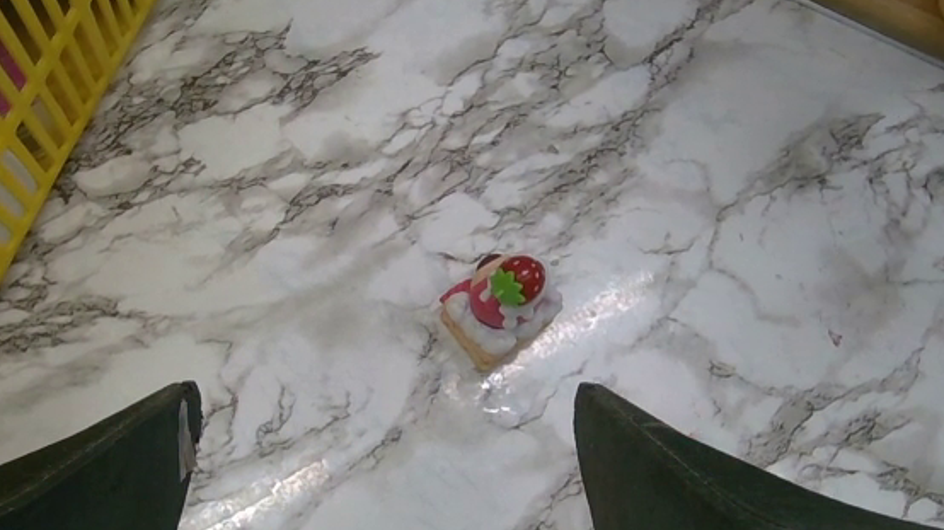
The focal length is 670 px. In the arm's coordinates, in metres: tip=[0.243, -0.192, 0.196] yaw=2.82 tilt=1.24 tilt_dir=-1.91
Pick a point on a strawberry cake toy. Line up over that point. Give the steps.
Strawberry cake toy: at (498, 309)
Spot straight below the gripper: (381, 490)
Gap right in the image ≈ 0.051 m
Gap up in the image ≈ 0.073 m
Image right, in the arm's axes = (cos(yaw), sin(yaw)) = (cos(2.82), sin(2.82)) = (-0.949, 0.316)
Image up, in the arm's axes = (-sin(yaw), cos(yaw)) = (-0.316, -0.949)
Move = gap right × image right + gap up × image up = 0.051 × (-0.949, 0.316) + 0.073 × (-0.316, -0.949) = (-0.071, -0.053) m
Target = tip + move = (0.243, -0.192) + (-0.071, -0.053) = (0.172, -0.245) m
Length of the move = √((-0.071)² + (-0.053)²) = 0.089 m
Lined up before moving (within 0.02 m)? 0.089 ≥ 0.02, so no
